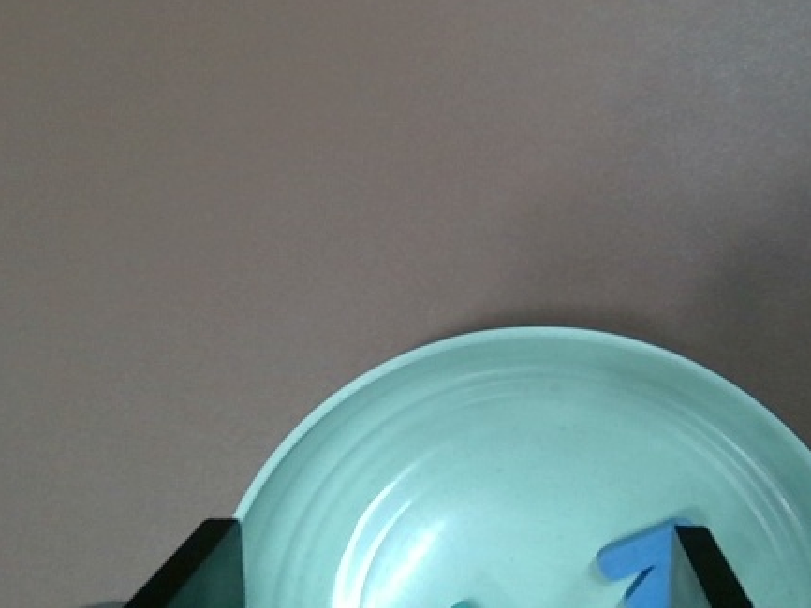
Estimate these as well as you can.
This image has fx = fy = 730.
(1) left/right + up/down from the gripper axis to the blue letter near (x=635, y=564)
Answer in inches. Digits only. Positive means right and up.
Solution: 2.0, -1.1
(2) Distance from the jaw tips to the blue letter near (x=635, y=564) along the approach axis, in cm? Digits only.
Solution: 5.3
